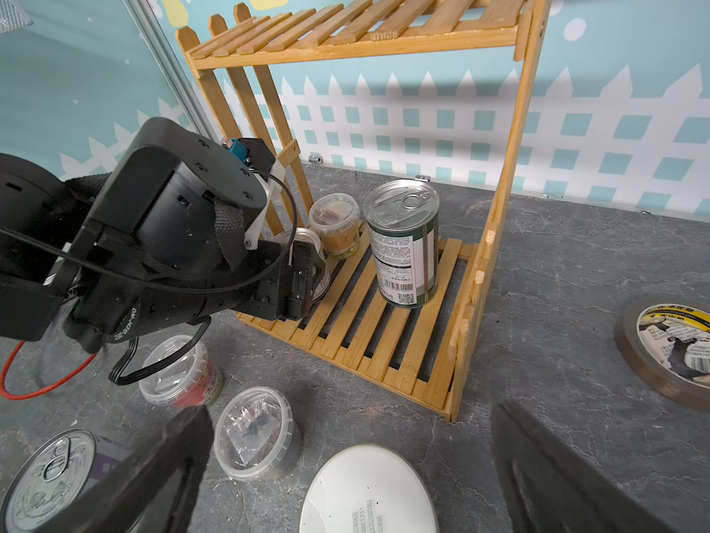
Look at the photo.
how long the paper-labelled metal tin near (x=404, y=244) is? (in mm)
around 141 mm
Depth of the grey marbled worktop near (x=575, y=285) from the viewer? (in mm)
around 362 mm
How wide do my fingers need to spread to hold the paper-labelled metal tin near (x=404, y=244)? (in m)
around 0.069 m
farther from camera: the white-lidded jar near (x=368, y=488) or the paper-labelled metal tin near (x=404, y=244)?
the paper-labelled metal tin
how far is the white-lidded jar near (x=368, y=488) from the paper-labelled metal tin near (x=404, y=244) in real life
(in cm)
around 18.9 cm
